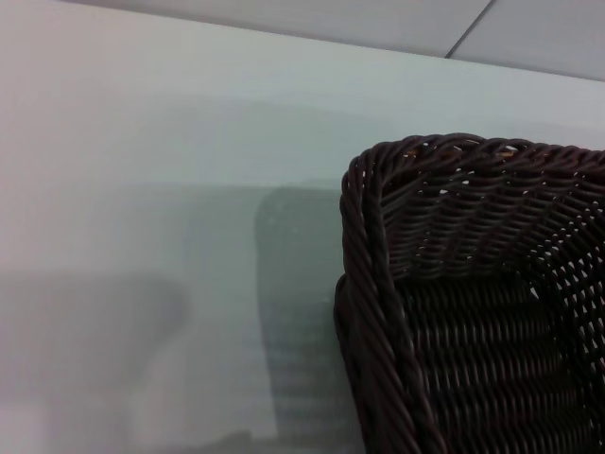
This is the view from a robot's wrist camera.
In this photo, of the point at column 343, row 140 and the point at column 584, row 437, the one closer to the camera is the point at column 584, row 437.
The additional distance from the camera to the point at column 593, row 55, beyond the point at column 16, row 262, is 0.228 metres.
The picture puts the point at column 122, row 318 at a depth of 0.263 metres.
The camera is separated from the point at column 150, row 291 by 0.274 metres.
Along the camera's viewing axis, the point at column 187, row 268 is 0.287 metres out.
